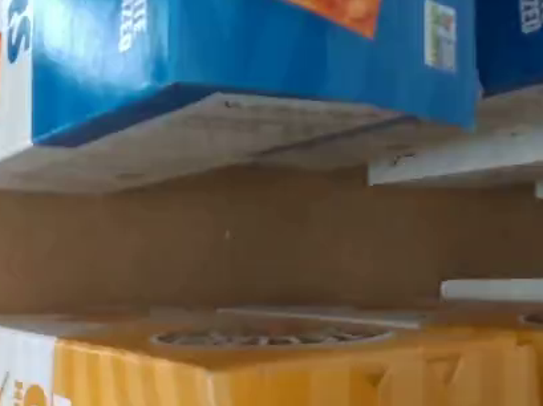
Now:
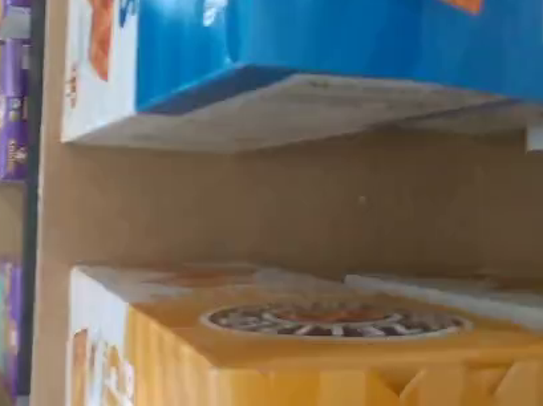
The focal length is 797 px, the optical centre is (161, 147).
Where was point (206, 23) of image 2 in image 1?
[122, 48]
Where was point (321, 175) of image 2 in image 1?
[190, 214]
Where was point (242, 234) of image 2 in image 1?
[117, 274]
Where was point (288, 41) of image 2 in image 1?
[212, 61]
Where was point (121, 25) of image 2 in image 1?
[11, 61]
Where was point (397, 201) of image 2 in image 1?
[260, 236]
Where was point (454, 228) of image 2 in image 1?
[311, 260]
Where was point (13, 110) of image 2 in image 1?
out of view
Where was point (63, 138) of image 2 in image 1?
out of view
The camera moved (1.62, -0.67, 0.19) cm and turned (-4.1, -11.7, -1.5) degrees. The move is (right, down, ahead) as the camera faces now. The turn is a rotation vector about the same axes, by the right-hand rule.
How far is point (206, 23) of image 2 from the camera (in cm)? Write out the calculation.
In image 1: (122, 48)
Lens distortion: small
Without the rotation = (122, 48) rotated by (4.1, 11.7, 1.5) degrees = (290, -11)
Disparity in x = 290 − 206 = 84 px
Pixels from centre = 290 − 161 = 129 px
Depth = (focal length × move right − pixels from centre × move ahead) ÷ disparity = (797 × 1.62 − 129 × 0.19) ÷ 84 = (1291.14 − 24.51) ÷ 84 = 1266.63 ÷ 84 = 15.1 cm
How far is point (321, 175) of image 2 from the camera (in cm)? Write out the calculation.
In image 1: (190, 214)
Lens distortion: small
Without the rotation = (190, 214) rotated by (4.1, 11.7, 1.5) degrees = (355, 161)
Disparity in x = 355 − 321 = 34 px
Pixels from centre = 355 − 161 = 194 px
Depth = (focal length × move right − pixels from centre × move ahead) ÷ disparity = (797 × 1.62 − 194 × 0.19) ÷ 34 = (1291.14 − 36.86) ÷ 34 = 1254.28 ÷ 34 = 36.9 cm
